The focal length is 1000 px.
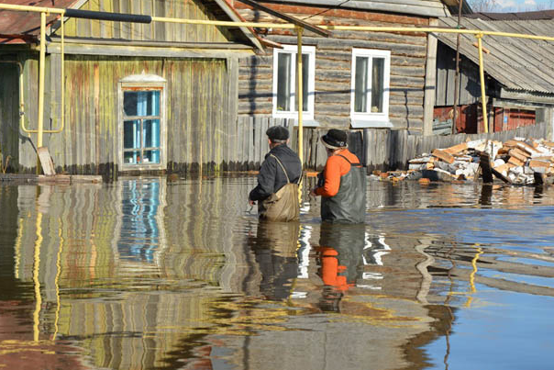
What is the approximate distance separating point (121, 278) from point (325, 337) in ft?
8.85

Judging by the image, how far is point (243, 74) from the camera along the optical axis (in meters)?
23.8

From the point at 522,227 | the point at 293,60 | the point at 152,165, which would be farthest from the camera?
the point at 293,60

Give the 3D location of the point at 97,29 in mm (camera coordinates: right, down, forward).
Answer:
(-3452, -2984, 19266)

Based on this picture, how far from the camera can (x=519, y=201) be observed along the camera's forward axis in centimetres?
1690

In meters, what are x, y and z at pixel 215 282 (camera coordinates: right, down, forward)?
(-0.53, 0.84, 8.64)

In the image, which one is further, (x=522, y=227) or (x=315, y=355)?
(x=522, y=227)

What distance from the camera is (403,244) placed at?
36.9 ft

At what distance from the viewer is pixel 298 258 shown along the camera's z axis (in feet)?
33.0

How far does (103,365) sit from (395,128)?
70.2 ft

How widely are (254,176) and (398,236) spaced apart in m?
9.52

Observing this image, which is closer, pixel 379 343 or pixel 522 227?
pixel 379 343

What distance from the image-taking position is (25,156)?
18.5 meters

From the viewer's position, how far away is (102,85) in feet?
65.0

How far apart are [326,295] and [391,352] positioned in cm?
189

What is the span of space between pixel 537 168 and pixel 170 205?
368 inches

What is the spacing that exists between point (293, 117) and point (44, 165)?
8.13 meters

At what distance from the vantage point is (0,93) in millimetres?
19030

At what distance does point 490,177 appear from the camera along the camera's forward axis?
21243mm

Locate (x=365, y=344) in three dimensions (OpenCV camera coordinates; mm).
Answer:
(563, 1015, 6395)

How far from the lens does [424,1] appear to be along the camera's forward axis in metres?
26.4

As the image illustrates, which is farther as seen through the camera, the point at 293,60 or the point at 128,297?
the point at 293,60

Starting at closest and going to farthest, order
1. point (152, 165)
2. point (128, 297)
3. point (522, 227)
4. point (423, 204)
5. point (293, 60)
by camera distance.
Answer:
1. point (128, 297)
2. point (522, 227)
3. point (423, 204)
4. point (152, 165)
5. point (293, 60)
